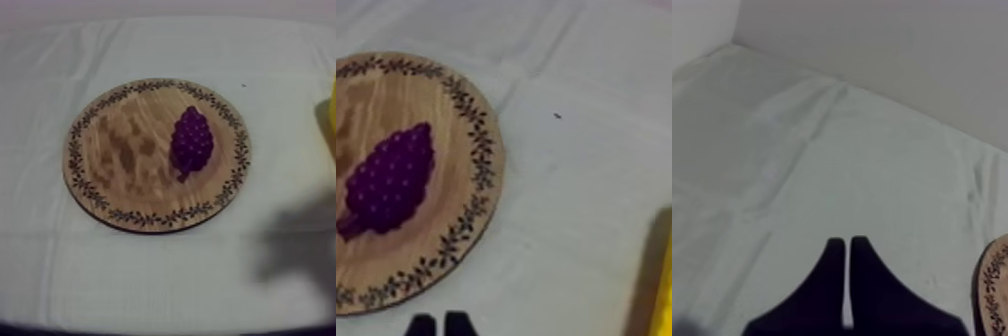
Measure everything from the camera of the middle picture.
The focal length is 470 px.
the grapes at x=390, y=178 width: 63 mm
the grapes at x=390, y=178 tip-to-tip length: 123 mm
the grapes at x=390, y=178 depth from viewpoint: 404 mm
